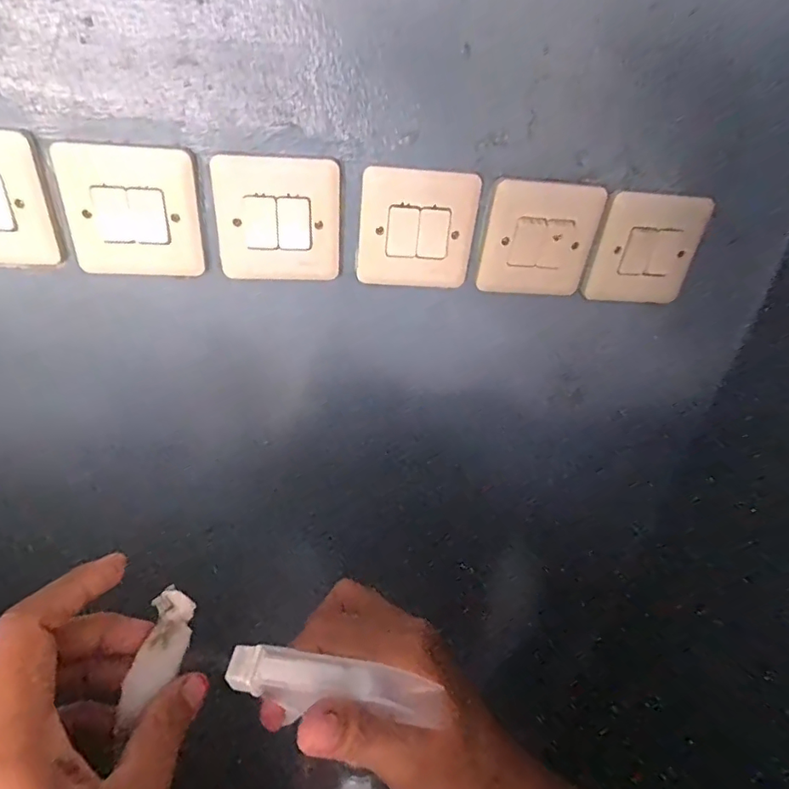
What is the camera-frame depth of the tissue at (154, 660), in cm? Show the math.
Edge pixels: (180, 590), (127, 736)
Actual size across the line of sight ~ 6.5 cm
Apparent size = sqrt((180 - 127)**2 + (736 - 590)**2) = 155 px
Focal length ~ 520 px
Depth = focal length * actual size / apparent size = 520 * 6.5 / 155 = 21.8 cm
